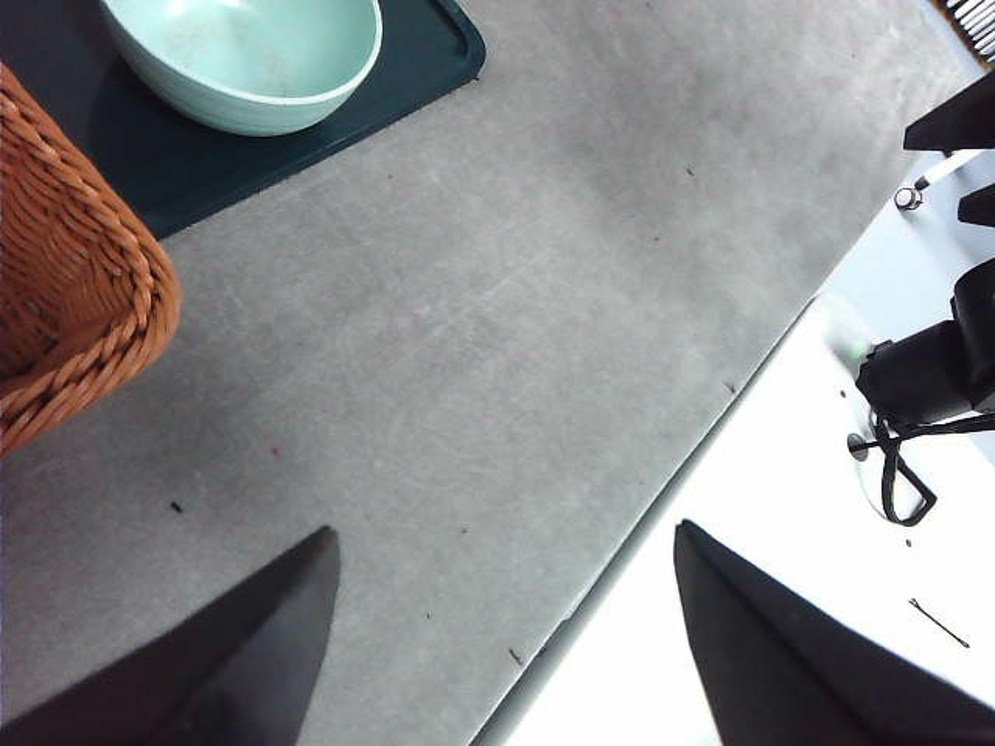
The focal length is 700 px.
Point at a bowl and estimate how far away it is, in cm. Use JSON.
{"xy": [251, 64], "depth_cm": 35.9}
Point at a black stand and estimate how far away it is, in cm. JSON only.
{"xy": [918, 375], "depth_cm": 46.3}
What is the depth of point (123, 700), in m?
0.07
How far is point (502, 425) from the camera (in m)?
0.36
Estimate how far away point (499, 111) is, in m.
0.43
